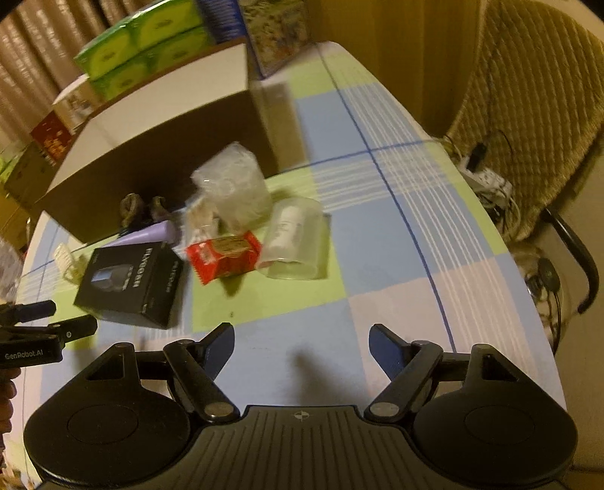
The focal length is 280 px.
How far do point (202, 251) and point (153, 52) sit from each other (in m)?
0.444

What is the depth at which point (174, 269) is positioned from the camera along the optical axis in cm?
28.1

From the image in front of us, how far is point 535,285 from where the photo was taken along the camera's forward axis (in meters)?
0.331

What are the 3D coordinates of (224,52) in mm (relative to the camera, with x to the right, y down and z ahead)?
(-128, -346, 363)

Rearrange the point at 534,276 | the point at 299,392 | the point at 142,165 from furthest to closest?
1. the point at 534,276
2. the point at 142,165
3. the point at 299,392

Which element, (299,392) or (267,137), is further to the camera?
(267,137)

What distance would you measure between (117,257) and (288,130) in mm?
281

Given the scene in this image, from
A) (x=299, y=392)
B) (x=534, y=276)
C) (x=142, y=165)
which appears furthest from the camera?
(x=534, y=276)

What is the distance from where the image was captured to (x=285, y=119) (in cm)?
39.0

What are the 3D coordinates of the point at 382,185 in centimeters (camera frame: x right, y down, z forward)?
(9.0, -8.2, 29.4)

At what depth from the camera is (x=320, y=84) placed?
0.429 meters

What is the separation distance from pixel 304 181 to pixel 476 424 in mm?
304

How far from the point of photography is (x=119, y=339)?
0.271m

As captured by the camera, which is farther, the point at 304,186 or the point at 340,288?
the point at 304,186

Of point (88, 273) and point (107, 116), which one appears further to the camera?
point (107, 116)

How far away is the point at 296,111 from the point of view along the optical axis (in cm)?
39.5

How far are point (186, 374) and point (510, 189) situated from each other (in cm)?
78.6

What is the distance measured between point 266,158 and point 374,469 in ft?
1.026

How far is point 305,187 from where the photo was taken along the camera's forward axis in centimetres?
31.4

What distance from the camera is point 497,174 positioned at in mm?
630

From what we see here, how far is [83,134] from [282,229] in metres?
0.445

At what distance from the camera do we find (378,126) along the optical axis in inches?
13.51

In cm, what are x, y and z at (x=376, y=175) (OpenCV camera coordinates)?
(8.5, -9.6, 30.2)
